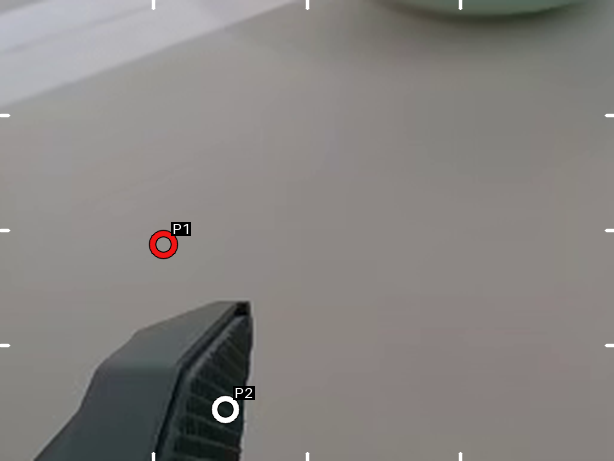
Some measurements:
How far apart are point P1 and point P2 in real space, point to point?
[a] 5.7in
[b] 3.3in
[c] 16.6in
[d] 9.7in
[a]
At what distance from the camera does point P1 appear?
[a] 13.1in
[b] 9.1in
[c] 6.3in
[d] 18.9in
[b]
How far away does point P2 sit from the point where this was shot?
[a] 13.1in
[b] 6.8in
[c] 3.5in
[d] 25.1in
[c]
